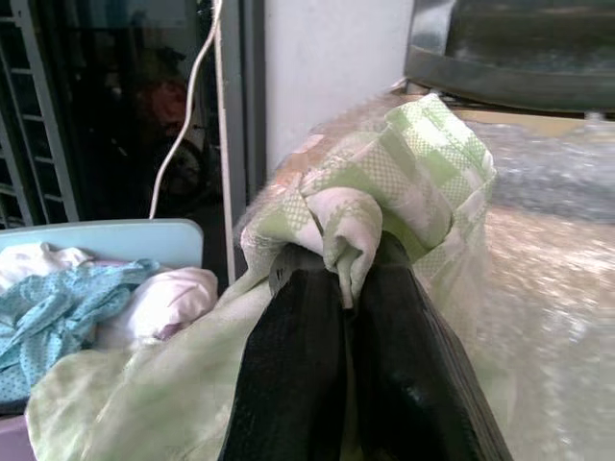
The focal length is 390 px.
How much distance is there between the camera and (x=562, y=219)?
0.271m

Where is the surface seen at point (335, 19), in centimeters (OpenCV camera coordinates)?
(5.3, -42.6, 81.7)

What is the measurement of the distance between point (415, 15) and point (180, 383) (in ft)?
2.092

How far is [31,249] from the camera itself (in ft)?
2.043

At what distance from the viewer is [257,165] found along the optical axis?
0.955 metres

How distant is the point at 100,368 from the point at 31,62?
110.1 cm

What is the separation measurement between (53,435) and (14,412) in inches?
5.15

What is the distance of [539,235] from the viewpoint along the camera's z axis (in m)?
0.270

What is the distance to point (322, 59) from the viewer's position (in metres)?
0.852

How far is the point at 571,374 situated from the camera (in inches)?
10.21

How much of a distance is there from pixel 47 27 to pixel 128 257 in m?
0.859

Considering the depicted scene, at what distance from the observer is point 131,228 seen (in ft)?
2.217

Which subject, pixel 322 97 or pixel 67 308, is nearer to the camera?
pixel 67 308

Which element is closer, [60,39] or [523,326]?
[523,326]

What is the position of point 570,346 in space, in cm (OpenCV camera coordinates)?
(17.1, 8.0, 25.9)

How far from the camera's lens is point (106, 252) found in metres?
0.672

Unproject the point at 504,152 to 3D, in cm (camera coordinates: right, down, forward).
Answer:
(15.2, -5.7, 30.9)

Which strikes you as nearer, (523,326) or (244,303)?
(244,303)

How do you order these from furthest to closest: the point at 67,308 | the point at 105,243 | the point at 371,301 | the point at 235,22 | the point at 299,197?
1. the point at 235,22
2. the point at 105,243
3. the point at 67,308
4. the point at 299,197
5. the point at 371,301

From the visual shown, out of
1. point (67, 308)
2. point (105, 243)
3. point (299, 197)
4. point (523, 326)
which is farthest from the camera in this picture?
point (105, 243)

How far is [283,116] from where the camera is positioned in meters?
0.930

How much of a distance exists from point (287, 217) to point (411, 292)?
3.2 cm

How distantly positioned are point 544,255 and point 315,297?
254 mm
